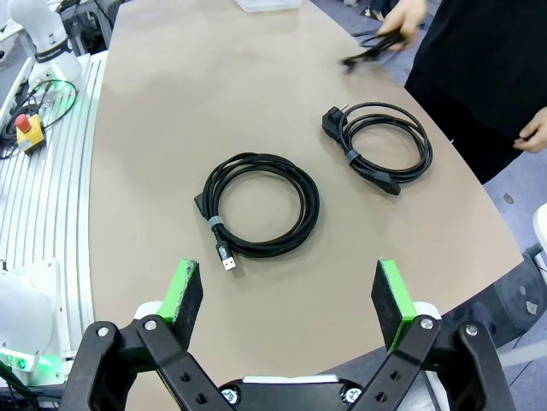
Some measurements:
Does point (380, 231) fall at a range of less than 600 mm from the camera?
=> yes
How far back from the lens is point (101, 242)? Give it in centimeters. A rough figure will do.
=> about 37 cm
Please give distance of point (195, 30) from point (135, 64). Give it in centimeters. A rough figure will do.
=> about 19 cm
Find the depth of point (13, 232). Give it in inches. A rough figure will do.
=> about 21 in
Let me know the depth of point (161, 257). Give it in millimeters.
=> about 361 mm
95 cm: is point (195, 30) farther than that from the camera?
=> no
